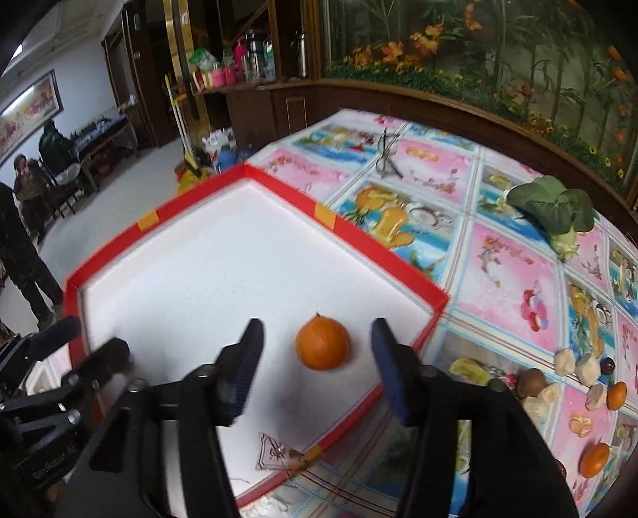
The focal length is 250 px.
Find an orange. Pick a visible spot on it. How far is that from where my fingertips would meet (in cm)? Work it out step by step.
Where the fingertips would meet: at (318, 330), depth ≈ 12.9 cm
Orange: at (322, 344), depth ≈ 13.2 cm
Ahead = object depth − fingertip depth = 13.2 − 12.9 = 0.3 cm
Right of the fingertips ≈ 0.2 cm
Down from the fingertips ≈ 0.9 cm
Distance = √(ahead² + right² + down²) = √(0.3² + 0.2² + 0.9²) = 1.0 cm
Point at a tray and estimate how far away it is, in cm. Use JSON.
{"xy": [242, 247], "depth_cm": 21.1}
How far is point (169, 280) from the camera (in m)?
0.188
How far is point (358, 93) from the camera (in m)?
0.952
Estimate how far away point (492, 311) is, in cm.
16.3
